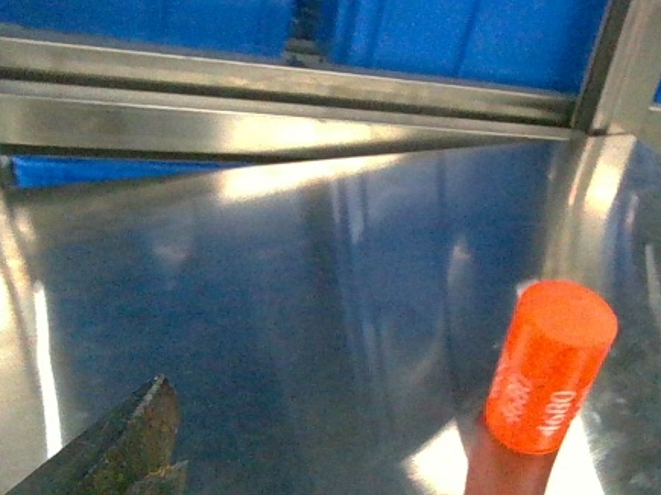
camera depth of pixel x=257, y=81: 22.3 in
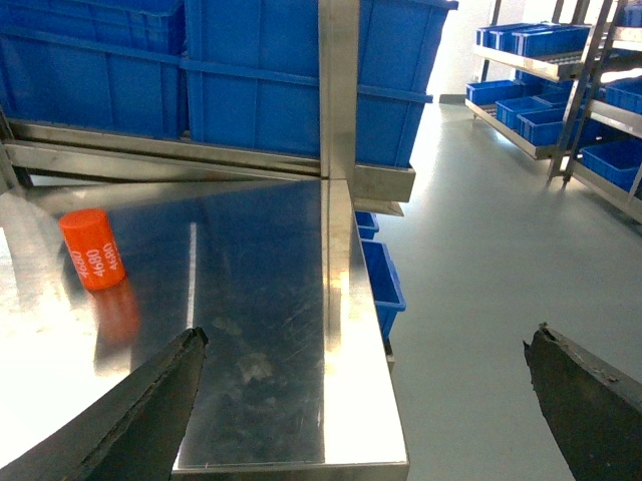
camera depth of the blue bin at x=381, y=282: 49.3 in
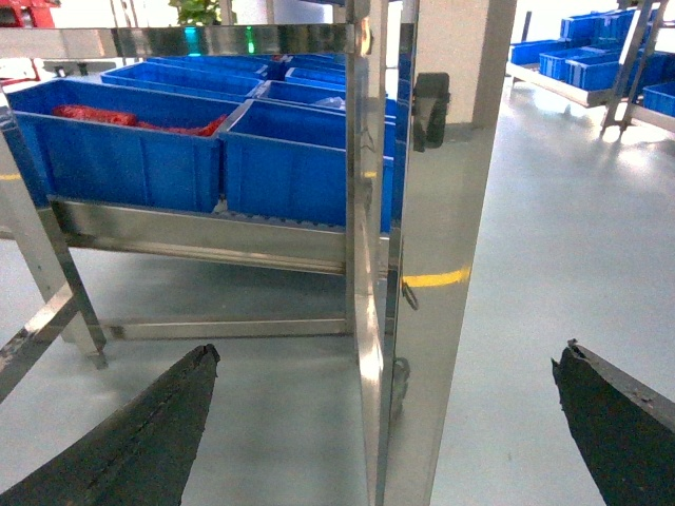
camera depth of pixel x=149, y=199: 34.7 in
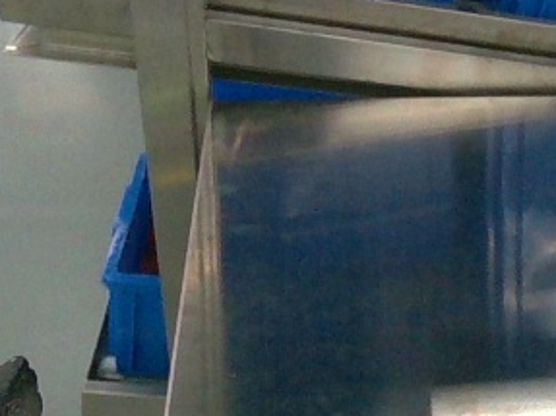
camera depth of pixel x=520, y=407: 15.1 in
